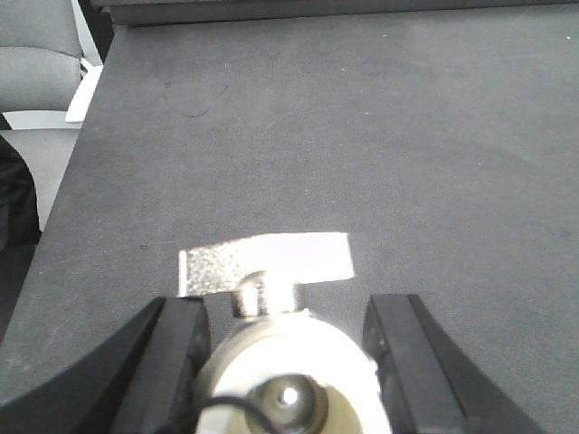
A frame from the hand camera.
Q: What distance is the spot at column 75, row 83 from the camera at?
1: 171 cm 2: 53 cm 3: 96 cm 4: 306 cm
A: 3
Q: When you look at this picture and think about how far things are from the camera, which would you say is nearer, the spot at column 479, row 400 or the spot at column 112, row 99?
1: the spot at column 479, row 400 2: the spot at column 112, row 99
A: 1
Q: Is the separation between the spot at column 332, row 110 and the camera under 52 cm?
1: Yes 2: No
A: 2
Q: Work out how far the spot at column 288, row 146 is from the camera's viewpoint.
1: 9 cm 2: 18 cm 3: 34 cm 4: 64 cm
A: 4
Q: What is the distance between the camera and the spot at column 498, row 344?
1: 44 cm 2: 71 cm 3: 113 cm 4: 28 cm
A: 1
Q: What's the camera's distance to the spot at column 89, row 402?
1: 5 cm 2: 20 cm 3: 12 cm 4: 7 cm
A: 4
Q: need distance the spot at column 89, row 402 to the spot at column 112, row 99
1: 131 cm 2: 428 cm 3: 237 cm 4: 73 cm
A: 4
